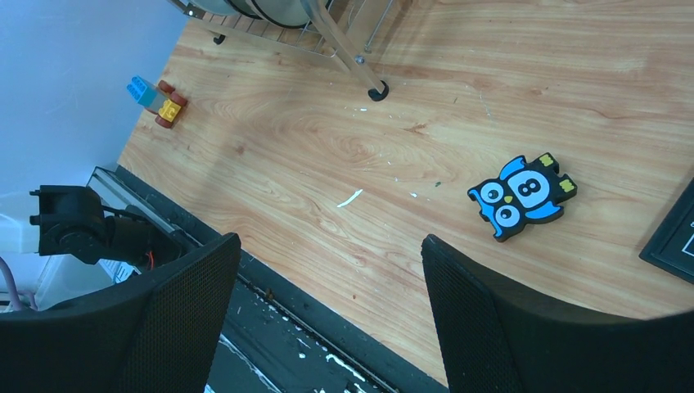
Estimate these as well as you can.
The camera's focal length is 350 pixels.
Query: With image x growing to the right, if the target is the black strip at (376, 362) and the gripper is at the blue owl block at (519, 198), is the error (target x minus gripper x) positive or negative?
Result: negative
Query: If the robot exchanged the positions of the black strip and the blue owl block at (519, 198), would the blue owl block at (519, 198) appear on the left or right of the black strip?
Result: left
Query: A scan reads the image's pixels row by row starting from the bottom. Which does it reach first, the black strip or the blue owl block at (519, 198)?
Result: the black strip
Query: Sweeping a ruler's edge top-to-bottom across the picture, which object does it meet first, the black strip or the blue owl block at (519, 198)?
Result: the blue owl block
